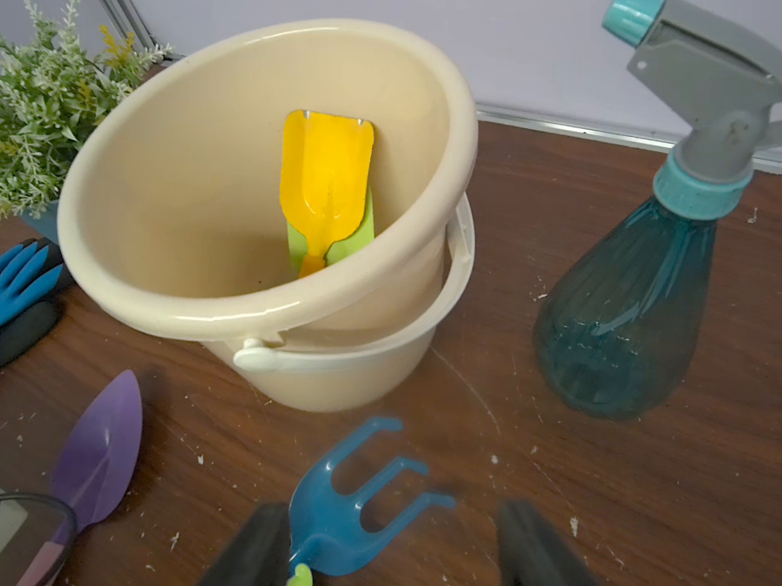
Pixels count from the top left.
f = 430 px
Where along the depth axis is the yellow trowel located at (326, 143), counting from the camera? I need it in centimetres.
31.4cm.
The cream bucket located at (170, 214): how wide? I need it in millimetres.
235mm.
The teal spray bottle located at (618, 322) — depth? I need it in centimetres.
22.9cm.
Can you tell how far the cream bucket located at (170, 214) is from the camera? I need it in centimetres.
29.5cm.
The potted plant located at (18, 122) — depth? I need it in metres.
0.300m.
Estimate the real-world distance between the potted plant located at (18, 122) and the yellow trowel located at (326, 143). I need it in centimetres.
21.7cm.
